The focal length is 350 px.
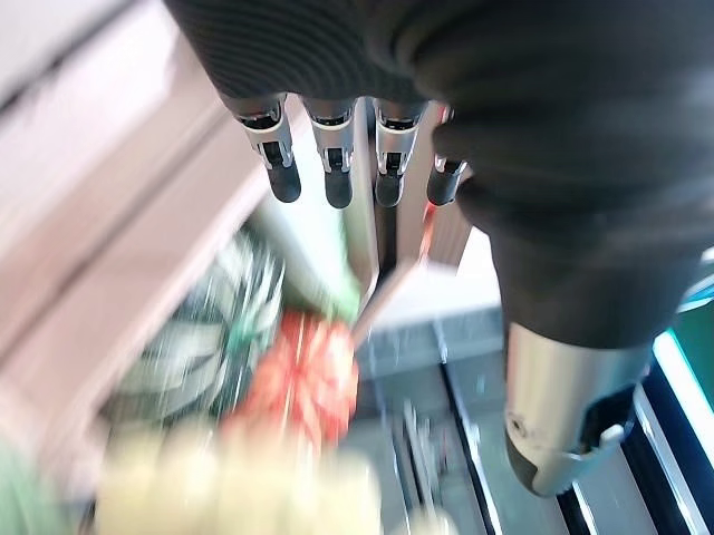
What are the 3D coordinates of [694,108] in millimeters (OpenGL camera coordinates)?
(34, 19, -36)

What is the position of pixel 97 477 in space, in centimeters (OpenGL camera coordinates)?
(-16.7, -11.9, -21.9)

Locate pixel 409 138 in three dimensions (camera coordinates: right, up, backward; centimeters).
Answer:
(1.7, 5.6, -13.2)

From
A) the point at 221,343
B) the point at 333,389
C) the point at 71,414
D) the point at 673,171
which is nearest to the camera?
the point at 673,171

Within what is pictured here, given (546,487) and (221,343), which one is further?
(221,343)

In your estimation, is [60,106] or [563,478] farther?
[60,106]

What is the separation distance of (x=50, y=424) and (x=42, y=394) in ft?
0.06

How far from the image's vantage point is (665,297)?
0.05 m

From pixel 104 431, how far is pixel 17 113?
0.704 feet

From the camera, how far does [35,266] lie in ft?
0.79

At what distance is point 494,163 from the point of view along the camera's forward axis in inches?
2.05

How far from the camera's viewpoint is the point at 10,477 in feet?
0.56

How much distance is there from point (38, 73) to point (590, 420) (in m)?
0.34

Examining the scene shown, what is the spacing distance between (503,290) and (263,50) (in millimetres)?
64

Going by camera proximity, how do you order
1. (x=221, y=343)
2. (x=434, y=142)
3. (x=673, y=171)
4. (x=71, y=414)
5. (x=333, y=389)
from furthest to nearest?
(x=333, y=389)
(x=221, y=343)
(x=71, y=414)
(x=434, y=142)
(x=673, y=171)

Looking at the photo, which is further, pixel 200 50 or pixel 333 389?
pixel 333 389

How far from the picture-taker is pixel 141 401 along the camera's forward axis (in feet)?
0.81

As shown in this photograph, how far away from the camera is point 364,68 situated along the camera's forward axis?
6.9 cm

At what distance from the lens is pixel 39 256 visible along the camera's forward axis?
9.64 inches

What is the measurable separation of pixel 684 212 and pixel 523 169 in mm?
19

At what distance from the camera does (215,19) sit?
0.06 metres

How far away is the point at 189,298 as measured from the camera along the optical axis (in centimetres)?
26.9

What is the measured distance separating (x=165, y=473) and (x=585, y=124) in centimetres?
25.2
